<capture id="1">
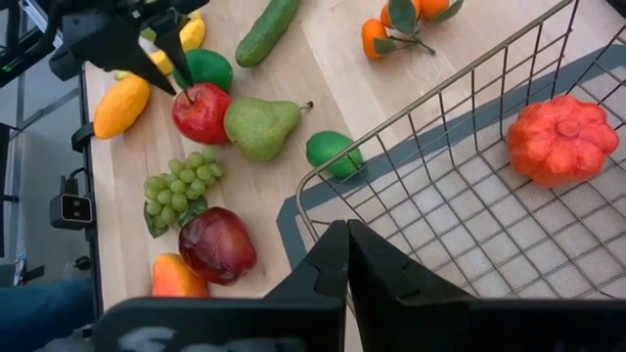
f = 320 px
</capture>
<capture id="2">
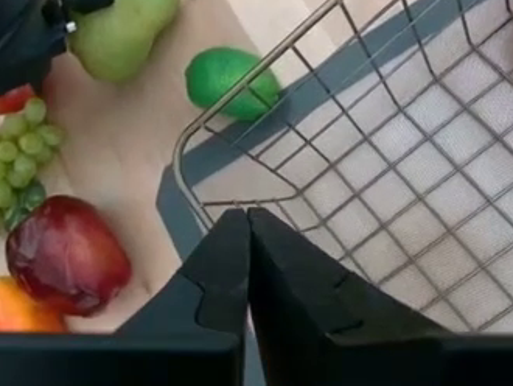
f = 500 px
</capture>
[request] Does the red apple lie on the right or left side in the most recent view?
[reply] left
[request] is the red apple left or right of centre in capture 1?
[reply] left
